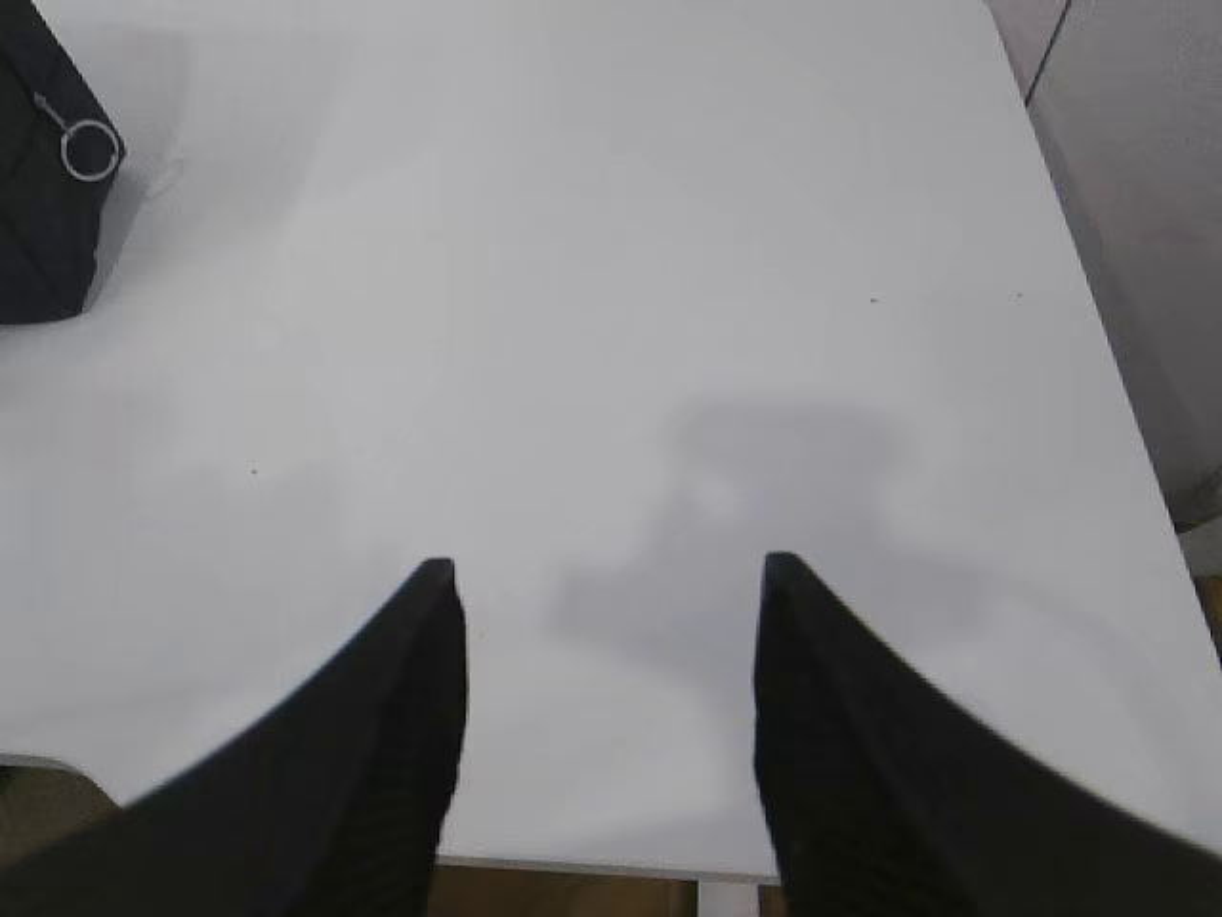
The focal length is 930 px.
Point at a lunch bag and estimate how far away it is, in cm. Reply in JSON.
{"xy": [39, 190], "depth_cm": 43.1}
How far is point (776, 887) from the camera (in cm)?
32.5
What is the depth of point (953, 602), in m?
0.383
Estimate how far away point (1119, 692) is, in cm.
36.2
